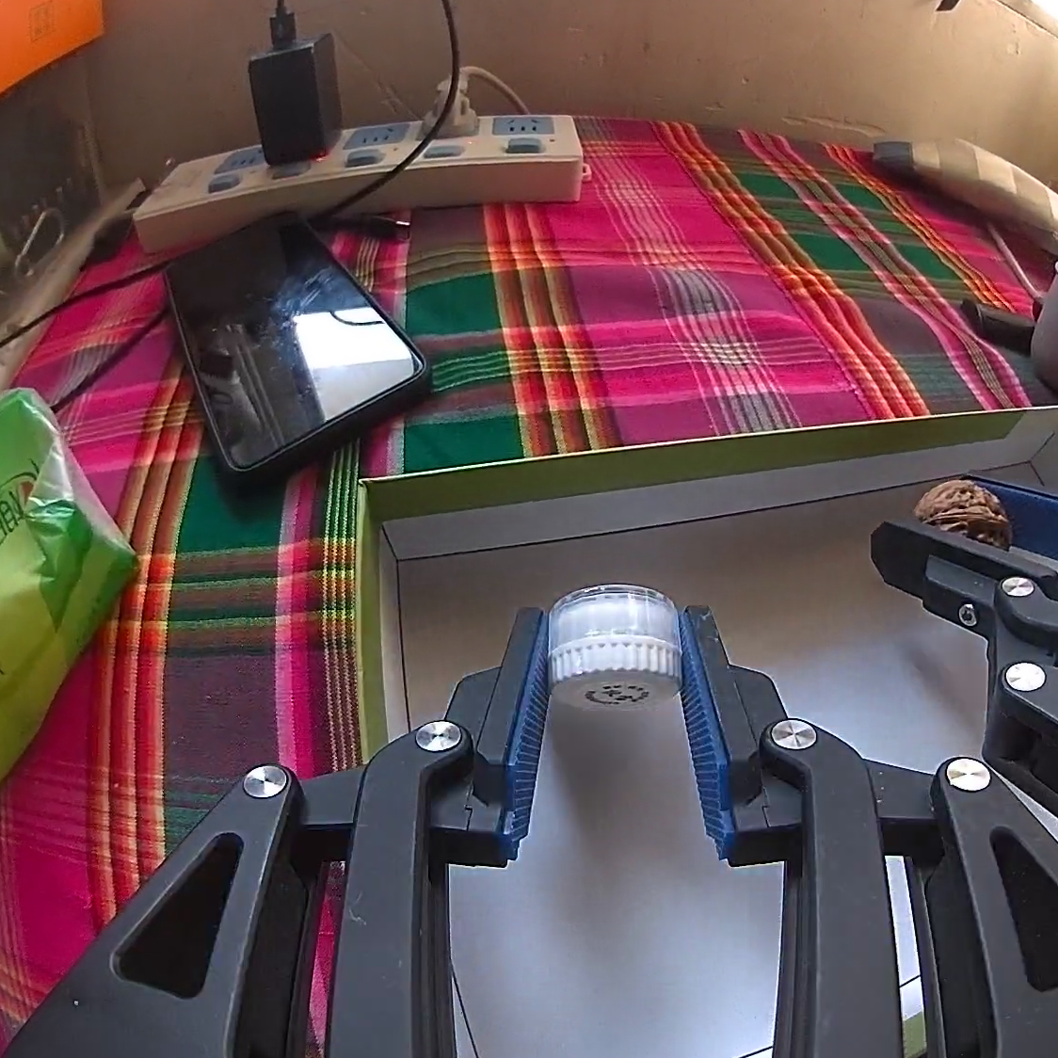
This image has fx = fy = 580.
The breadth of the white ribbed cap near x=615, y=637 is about 2.4cm.
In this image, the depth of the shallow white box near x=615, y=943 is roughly 9.5cm.
